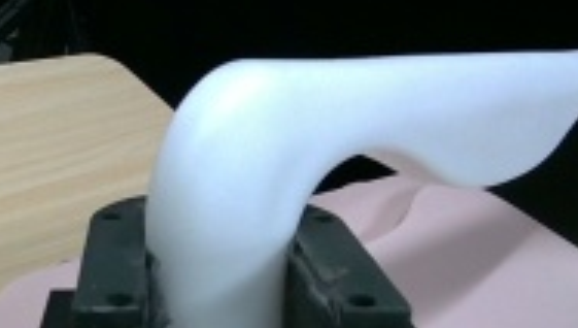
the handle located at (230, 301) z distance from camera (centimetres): 9.1
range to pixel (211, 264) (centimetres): 8.9
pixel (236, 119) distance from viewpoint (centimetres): 8.9
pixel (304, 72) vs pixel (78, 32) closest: pixel (304, 72)
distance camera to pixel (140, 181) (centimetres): 43.4
